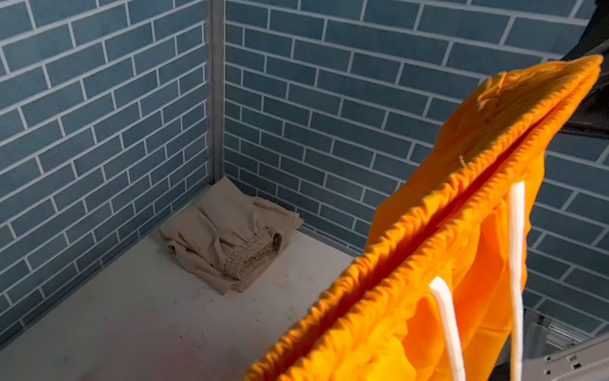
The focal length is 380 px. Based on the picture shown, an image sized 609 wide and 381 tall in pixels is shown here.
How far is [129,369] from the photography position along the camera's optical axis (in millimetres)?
603

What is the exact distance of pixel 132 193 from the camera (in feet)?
2.715

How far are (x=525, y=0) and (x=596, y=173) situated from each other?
263mm

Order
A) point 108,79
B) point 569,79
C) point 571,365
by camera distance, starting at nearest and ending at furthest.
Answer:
point 569,79 < point 571,365 < point 108,79

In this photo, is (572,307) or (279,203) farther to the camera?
(279,203)

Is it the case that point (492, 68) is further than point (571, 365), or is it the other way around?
point (492, 68)

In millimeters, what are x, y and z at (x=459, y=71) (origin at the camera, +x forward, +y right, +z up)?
(749, 232, 166)

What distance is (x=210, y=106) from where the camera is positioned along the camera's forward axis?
0.983m

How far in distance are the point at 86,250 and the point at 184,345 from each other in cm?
30.7

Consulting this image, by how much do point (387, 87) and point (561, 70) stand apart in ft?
1.848

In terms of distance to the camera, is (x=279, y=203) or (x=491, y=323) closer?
(x=491, y=323)

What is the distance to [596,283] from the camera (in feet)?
2.618

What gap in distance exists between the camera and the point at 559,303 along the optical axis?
2.752 feet

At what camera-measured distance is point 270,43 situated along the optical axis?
866 mm

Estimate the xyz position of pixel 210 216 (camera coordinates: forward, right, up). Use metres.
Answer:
(0.894, -0.225, -0.059)

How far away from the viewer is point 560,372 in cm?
52.1

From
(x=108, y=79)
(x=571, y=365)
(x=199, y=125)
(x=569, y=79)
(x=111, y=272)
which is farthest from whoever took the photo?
(x=199, y=125)

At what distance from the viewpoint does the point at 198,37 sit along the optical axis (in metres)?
0.875

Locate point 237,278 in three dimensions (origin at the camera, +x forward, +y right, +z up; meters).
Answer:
(0.809, -0.146, -0.180)

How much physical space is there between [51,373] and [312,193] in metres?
0.690

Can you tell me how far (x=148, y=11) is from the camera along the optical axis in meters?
0.723

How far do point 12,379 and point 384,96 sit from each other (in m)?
0.847

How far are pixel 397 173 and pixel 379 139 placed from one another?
0.074 meters
